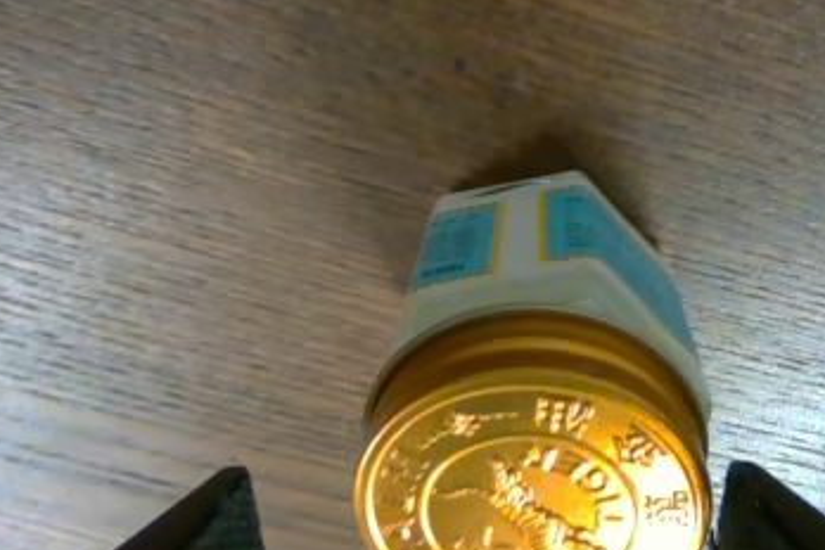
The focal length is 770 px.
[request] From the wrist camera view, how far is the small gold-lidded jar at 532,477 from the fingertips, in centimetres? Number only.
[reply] 2.0
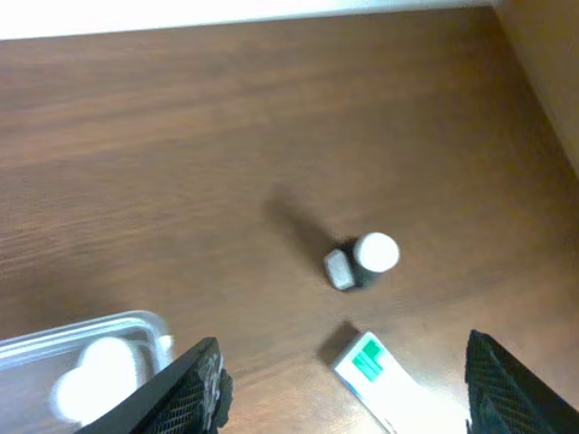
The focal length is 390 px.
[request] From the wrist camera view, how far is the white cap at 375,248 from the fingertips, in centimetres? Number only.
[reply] 24.3
